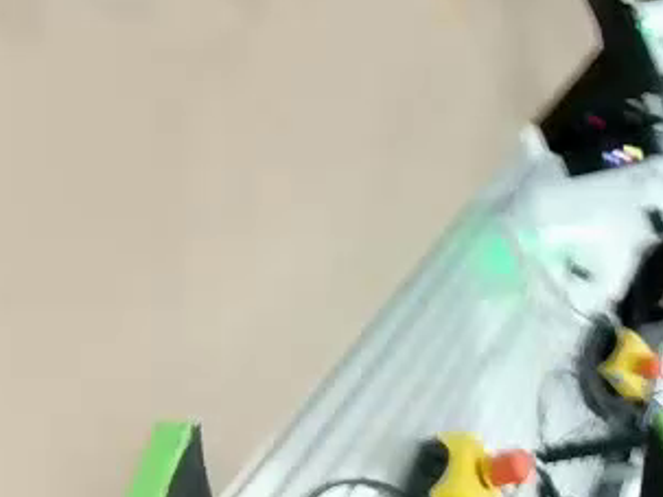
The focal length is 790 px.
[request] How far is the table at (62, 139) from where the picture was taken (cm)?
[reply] Around 38 cm.
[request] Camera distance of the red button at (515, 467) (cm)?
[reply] Around 71 cm.
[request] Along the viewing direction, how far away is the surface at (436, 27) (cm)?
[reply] Around 72 cm.
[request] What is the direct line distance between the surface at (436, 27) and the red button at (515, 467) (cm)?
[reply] Around 42 cm.
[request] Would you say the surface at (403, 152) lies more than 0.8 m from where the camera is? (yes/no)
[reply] No.
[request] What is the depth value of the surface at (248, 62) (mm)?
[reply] Around 503 mm.
